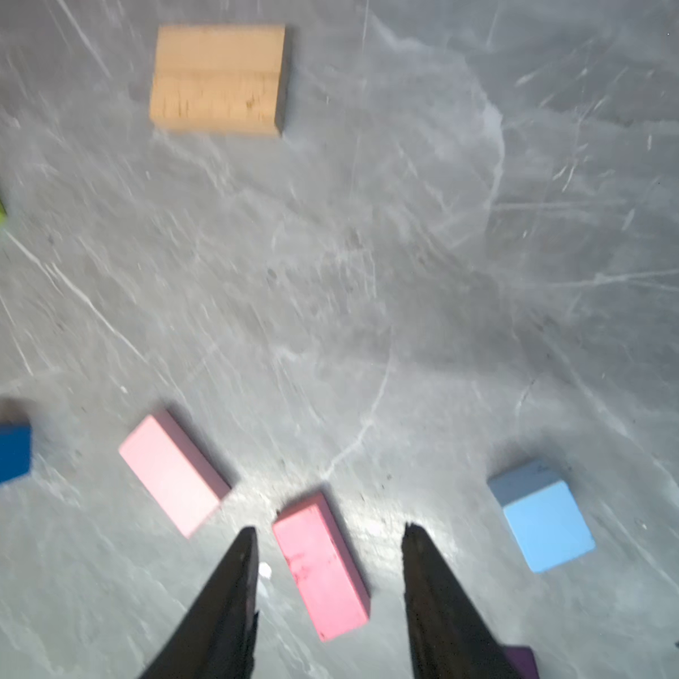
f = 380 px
If the picture were gradually cropped from its right side, which of the deep-pink bar or the tan bars would survive longer?
=> The tan bars
After img = np.fliplr(img), which side of the deep-pink bar is the tan bars on, right or left?
=> Right
